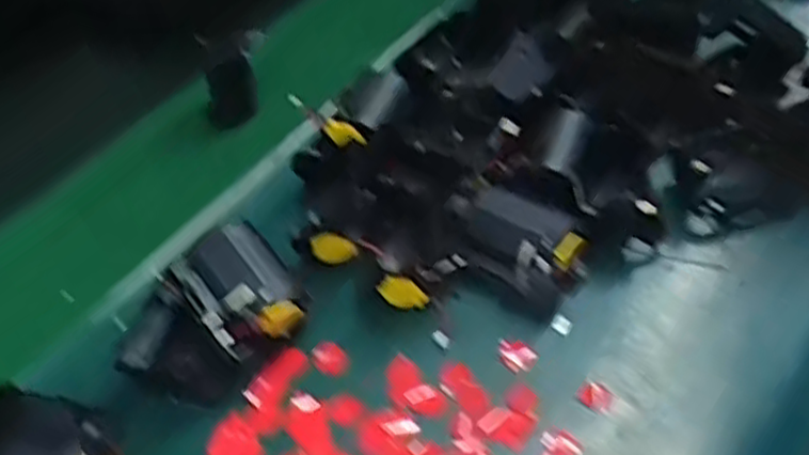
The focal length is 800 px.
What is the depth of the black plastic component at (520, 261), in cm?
46.6
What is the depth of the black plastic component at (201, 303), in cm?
43.0
